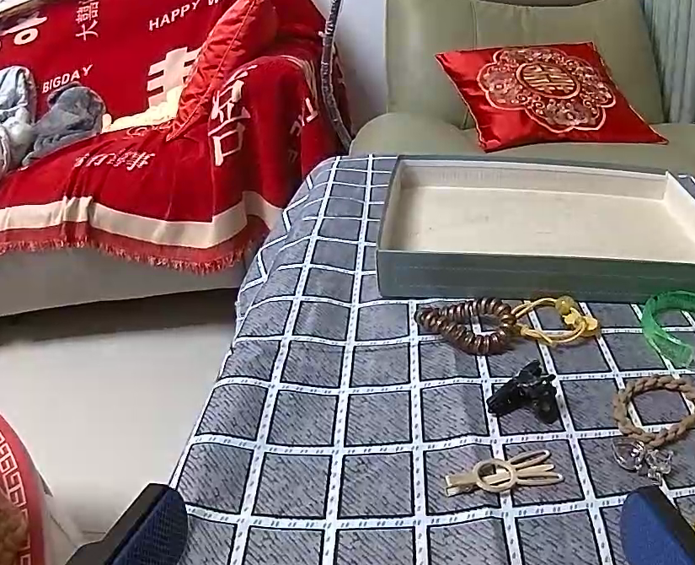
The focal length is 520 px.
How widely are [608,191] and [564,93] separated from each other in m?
0.632

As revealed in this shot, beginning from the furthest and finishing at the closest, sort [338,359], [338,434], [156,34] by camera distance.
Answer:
1. [156,34]
2. [338,359]
3. [338,434]

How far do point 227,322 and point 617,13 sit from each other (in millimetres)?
1397

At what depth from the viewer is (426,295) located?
1.151 ft

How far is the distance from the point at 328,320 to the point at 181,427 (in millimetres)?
834

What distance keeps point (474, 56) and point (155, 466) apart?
115.4cm

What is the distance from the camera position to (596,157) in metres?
0.887

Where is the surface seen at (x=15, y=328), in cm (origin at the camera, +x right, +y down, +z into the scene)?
(-105.6, 11.3, 140.3)

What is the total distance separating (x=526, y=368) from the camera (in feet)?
0.853

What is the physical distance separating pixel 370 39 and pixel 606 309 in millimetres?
1615

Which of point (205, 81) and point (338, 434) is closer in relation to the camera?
point (338, 434)

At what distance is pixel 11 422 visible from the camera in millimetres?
1079

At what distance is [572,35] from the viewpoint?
3.953ft

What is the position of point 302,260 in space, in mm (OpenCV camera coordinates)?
(-35, -17, 399)

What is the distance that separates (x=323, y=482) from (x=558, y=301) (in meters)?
0.193

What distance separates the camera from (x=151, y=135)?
1158 mm

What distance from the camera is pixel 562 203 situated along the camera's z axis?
0.471m

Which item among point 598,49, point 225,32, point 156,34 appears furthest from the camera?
point 156,34

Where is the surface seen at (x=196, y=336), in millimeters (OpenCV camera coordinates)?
(-389, 131, 1294)

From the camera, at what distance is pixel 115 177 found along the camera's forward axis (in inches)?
40.88

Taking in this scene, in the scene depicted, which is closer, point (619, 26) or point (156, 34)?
point (619, 26)

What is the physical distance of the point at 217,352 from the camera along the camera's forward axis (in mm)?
1234
